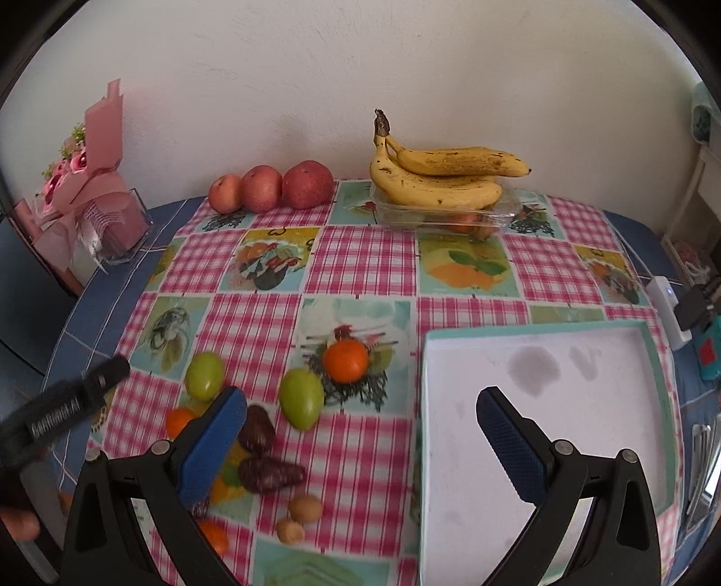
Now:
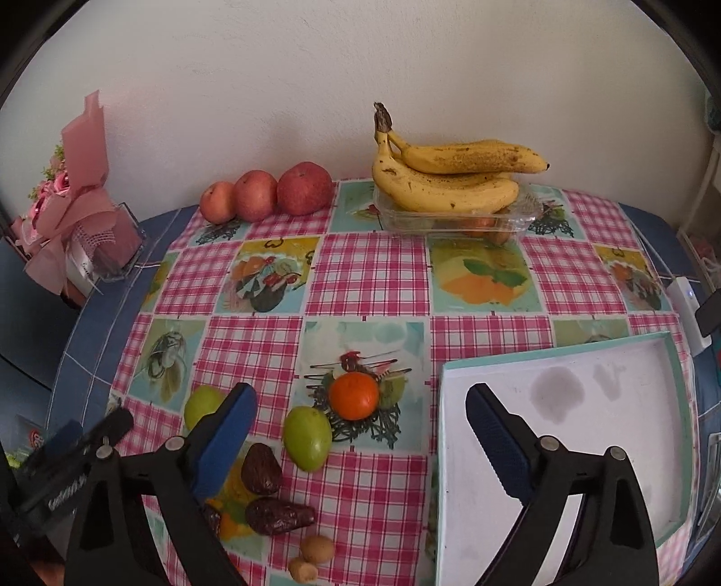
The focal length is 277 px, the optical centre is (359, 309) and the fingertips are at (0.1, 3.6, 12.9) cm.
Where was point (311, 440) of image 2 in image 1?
[305, 400]
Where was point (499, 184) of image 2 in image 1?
[483, 185]
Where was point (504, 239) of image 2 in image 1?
[487, 234]
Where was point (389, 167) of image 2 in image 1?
[385, 166]
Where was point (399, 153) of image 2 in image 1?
[394, 155]
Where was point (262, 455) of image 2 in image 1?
[258, 415]
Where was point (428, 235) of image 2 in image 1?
[418, 230]
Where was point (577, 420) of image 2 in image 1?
[554, 395]
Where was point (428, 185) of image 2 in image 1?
[419, 183]
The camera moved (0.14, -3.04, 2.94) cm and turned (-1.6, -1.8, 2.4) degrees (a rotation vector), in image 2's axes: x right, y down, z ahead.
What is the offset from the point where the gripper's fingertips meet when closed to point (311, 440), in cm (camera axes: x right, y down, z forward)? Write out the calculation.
In image 1: (305, 400)
Lens distortion: too large to triangulate
Estimated depth: about 18.6 cm
Right of the camera: about -3.5 cm
Down from the camera: about 9.6 cm
From the fingertips = (right, down, depth) - fingertips = (-3.5, 9.6, 18.6) - (0.1, 3.6, 12.9) = (-3.6, 6.0, 5.7) cm
If I closed now, would that point be between the fingertips? no
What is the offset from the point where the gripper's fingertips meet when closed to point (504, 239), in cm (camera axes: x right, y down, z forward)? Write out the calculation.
In image 1: (487, 234)
Lens distortion: large, but it has little effect on this depth
Without the rotation = (487, 234) rotated by (1.6, 1.8, -2.4) degrees = (495, 219)
Shift in y = 219 - 239 = -20 px
Pixels from centre = 219 - 309 = -90 px
Depth = (focal length * move down - pixels from centre * move ahead) / shift = (277 * (-3.04) - (-90) * 2.94) / (-20) = (-842.08 - (-264.6)) / (-20) = -577.48 / (-20) = 28.9 cm
Right of the camera: about 17.3 cm
Down from the camera: about -8.4 cm
From the fingertips = (right, down, depth) - fingertips = (17.3, -8.4, 28.9) - (0.1, 3.6, 12.9) = (17.2, -12.0, 16.0) cm
If I closed now, would that point be between the fingertips? no
